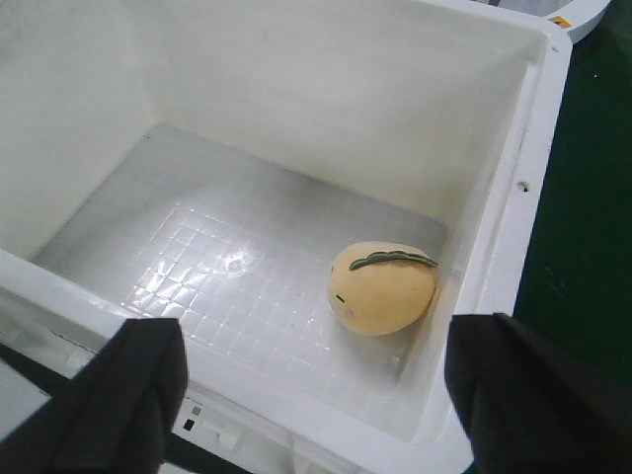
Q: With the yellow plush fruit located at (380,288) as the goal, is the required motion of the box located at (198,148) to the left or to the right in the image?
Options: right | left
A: right
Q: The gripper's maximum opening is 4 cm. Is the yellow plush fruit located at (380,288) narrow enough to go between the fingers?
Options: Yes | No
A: No
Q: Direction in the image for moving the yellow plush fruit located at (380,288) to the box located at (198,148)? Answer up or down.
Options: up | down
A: up
